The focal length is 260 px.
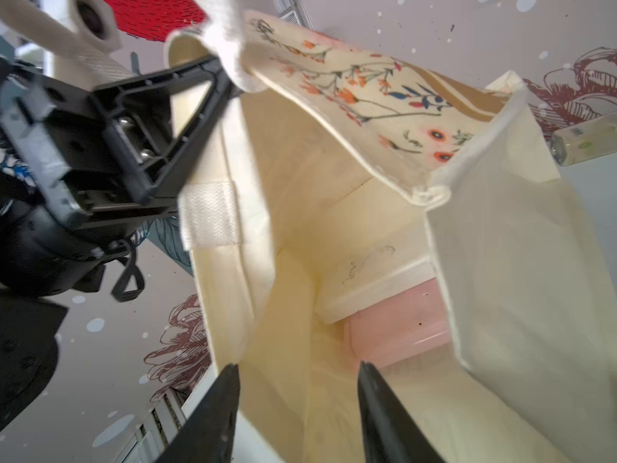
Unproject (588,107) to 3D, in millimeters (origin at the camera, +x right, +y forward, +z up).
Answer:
(468, 452, 195)

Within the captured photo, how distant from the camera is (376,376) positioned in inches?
3.38

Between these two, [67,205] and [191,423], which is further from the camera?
[67,205]

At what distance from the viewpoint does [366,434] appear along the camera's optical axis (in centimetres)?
8.5

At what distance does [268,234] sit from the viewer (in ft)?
0.511

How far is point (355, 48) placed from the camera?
169 mm

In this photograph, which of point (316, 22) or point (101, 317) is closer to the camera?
point (101, 317)

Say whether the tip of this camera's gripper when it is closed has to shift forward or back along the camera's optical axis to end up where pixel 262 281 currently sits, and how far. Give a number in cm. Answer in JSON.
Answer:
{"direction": "forward", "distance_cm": 6.0}

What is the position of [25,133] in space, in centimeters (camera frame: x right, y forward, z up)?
(-13.9, 12.0, 4.5)

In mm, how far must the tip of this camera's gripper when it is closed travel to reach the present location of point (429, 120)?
119

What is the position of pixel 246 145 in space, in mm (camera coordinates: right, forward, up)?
(-37, 152, 47)

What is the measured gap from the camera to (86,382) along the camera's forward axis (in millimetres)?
431

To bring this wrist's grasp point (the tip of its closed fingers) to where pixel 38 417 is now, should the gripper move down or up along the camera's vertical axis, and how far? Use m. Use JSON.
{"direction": "down", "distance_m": 0.224}

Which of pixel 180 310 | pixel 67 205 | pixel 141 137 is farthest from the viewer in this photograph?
pixel 180 310

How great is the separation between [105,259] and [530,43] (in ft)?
2.121

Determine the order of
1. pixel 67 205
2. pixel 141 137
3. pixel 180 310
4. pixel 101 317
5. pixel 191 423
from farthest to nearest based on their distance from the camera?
pixel 180 310
pixel 101 317
pixel 141 137
pixel 67 205
pixel 191 423

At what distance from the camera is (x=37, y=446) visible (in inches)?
15.71

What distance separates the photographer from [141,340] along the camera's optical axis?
0.482 metres

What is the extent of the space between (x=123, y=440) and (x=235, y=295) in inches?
22.38

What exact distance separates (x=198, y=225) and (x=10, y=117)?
0.100m

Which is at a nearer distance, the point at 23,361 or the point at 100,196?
the point at 100,196

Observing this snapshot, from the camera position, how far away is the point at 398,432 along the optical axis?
0.215ft

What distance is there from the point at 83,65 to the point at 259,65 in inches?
4.99

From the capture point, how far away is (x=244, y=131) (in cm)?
15.1

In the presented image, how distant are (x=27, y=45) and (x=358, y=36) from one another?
1.928 ft

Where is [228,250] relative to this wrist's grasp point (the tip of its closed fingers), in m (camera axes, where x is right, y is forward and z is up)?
(-0.045, 0.058, 0.039)

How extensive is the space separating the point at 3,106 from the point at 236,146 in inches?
4.47
